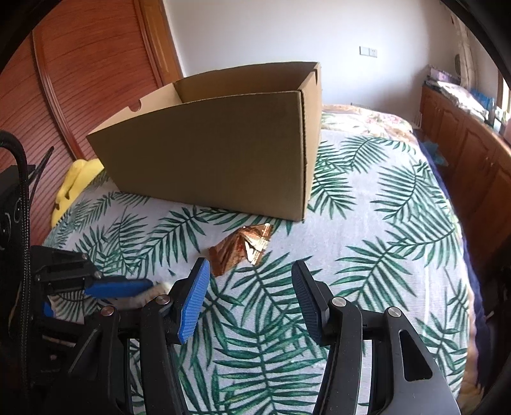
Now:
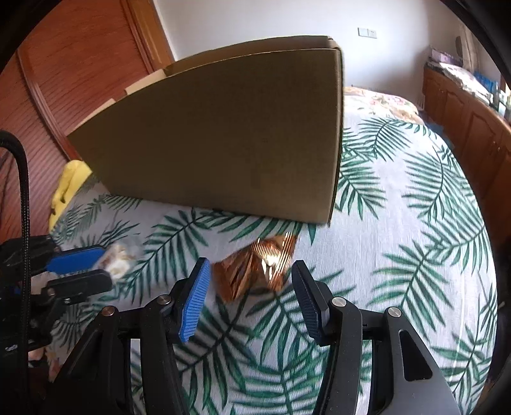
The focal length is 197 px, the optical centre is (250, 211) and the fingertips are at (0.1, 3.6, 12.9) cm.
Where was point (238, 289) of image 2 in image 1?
[226, 266]
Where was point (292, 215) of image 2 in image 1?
[273, 213]
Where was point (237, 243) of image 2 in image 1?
[228, 232]
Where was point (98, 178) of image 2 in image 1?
[107, 178]
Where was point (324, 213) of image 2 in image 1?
[297, 213]
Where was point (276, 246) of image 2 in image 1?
[257, 233]
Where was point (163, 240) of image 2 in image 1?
[168, 230]
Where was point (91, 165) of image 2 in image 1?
[106, 167]
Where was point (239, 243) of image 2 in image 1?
[230, 233]
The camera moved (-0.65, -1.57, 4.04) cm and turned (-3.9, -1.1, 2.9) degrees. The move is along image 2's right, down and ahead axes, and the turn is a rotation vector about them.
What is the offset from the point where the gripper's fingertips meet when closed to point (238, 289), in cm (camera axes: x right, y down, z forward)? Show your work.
Same point in image 1: (226, 266)
Lens distortion: too large to triangulate
Depth: about 11.8 cm
Right of the camera: about -0.7 cm
Down from the camera: about 4.9 cm
Offset = (right, down, depth) - fingertips = (-0.7, 4.9, 11.8) - (0.1, 3.6, 12.9) = (-0.8, 1.3, -1.1) cm
Would the fingertips close on that exact spot? yes
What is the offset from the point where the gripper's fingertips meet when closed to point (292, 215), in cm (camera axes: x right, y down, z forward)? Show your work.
Same point in image 1: (273, 213)
Lens distortion: small
With the camera's turn undone = (273, 213) rotated by (3.9, 1.1, -2.9) degrees = (277, 198)
Parallax in y = 198 - 215 = -17 px
Pixels from centre = 198 - 211 = -13 px
Depth = (focal length * move down - pixels from centre * move ahead) / parallax = (197 * (-1.57) - (-13) * 4.04) / (-17) = (-309.29 - (-52.52)) / (-17) = -256.77 / (-17) = 15.1 cm
Right of the camera = (x - centre x) * depth / focal length = (292 - 250) * 15.1 / 197 = 3.2 cm
Down from the camera = (y - centre y) * depth / focal length = (215 - 211) * 15.1 / 197 = 0.3 cm
Offset = (right, down, depth) - fingertips = (3.2, 0.3, 15.1) - (0.1, 3.6, 12.9) = (3.1, -3.3, 2.2) cm
Would the fingertips close on that exact spot? no
